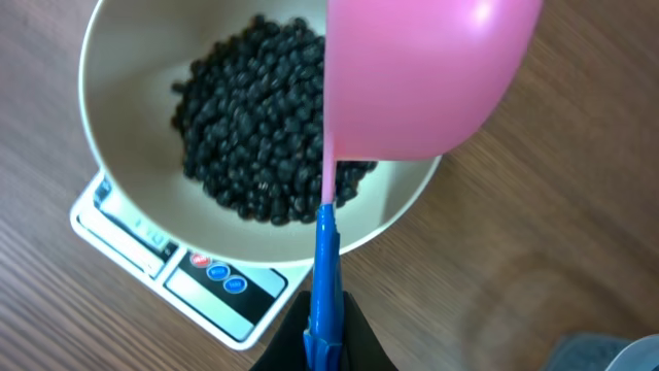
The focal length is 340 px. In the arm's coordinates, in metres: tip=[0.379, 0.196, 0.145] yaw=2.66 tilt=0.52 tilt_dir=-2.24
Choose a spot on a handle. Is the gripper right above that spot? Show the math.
Handle: at (323, 334)
Spot straight below the gripper: (304, 249)
Gap right in the picture ≈ -0.003 m
Gap up in the picture ≈ 0.004 m
Picture right, in the arm's axes = (cos(yaw), sin(yaw)) = (cos(2.66), sin(2.66)) = (-0.886, 0.463)
Picture up, in the arm's axes = (-sin(yaw), cos(yaw)) = (-0.463, -0.886)
Move = gap right × picture right + gap up × picture up = -0.003 × (-0.886, 0.463) + 0.004 × (-0.463, -0.886) = (0.001, -0.005) m
Target = tip + move = (0.379, 0.196) + (0.001, -0.005) = (0.380, 0.191) m
Length of the move = √(0.001² + (-0.005)²) = 0.005 m
Lined up (within 0.02 m)? 0.005 < 0.02, so yes
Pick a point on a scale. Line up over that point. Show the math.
Scale: at (232, 297)
Spot straight below the gripper: (304, 249)
Gap right in the picture ≈ -0.048 m
Gap up in the picture ≈ -0.029 m
Picture right, in the arm's axes = (cos(yaw), sin(yaw)) = (cos(2.66), sin(2.66)) = (-0.886, 0.463)
Picture up, in the arm's axes = (-sin(yaw), cos(yaw)) = (-0.463, -0.886)
Move = gap right × picture right + gap up × picture up = -0.048 × (-0.886, 0.463) + (-0.029) × (-0.463, -0.886) = (0.056, 0.003) m
Target = tip + move = (0.379, 0.196) + (0.056, 0.003) = (0.435, 0.199) m
Length of the move = √(0.056² + 0.003²) = 0.056 m
Lined up before moving (within 0.02 m)? 0.056 ≥ 0.02, so no
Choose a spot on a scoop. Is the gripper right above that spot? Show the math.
Scoop: at (424, 56)
Spot straight below the gripper: (304, 249)
Gap right in the picture ≈ 0.020 m
Gap up in the picture ≈ 0.063 m
Picture right, in the arm's axes = (cos(yaw), sin(yaw)) = (cos(2.66), sin(2.66)) = (-0.886, 0.463)
Picture up, in the arm's axes = (-sin(yaw), cos(yaw)) = (-0.463, -0.886)
Move = gap right × picture right + gap up × picture up = 0.020 × (-0.886, 0.463) + 0.063 × (-0.463, -0.886) = (-0.047, -0.047) m
Target = tip + move = (0.379, 0.196) + (-0.047, -0.047) = (0.332, 0.149) m
Length of the move = √((-0.047)² + (-0.047)²) = 0.066 m
Lined up (within 0.02 m)? 0.066 ≥ 0.02, so no
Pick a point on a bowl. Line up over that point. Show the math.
Bowl: at (149, 35)
Spot straight below the gripper: (304, 249)
Gap right in the picture ≈ -0.086 m
Gap up in the picture ≈ 0.119 m
Picture right, in the arm's axes = (cos(yaw), sin(yaw)) = (cos(2.66), sin(2.66)) = (-0.886, 0.463)
Picture up, in the arm's axes = (-sin(yaw), cos(yaw)) = (-0.463, -0.886)
Move = gap right × picture right + gap up × picture up = -0.086 × (-0.886, 0.463) + 0.119 × (-0.463, -0.886) = (0.021, -0.145) m
Target = tip + move = (0.379, 0.196) + (0.021, -0.145) = (0.400, 0.051) m
Length of the move = √(0.021² + (-0.145)²) = 0.147 m
Lined up before moving (within 0.02 m)? 0.147 ≥ 0.02, so no
